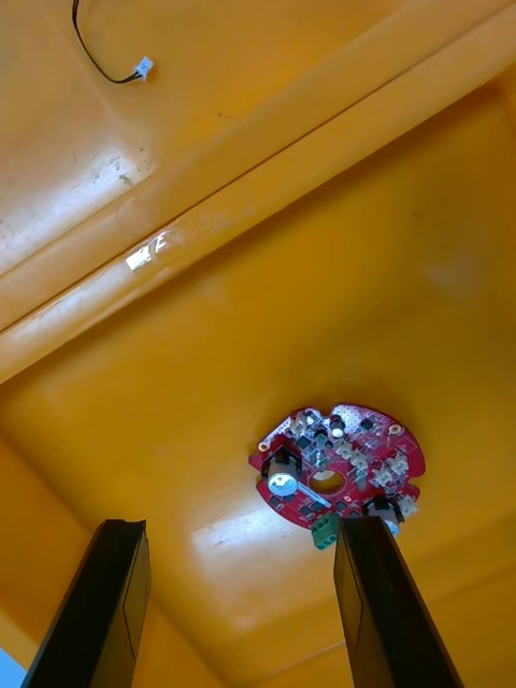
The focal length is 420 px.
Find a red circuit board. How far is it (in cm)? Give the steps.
Position in the image: (366, 455)
Edges: (260, 472), (423, 455)
Apparent size = sqrt((423 - 260)**2 + (472 - 455)**2) = 164 px
Physical size ~ 8.7 cm
Depth = focal length * physical size / apparent size = 420 * 8.7 / 164 = 22.3 cm
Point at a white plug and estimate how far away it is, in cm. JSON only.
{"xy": [145, 66], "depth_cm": 17.5}
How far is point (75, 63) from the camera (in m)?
0.179
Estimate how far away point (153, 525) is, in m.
0.255
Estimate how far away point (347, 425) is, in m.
0.220
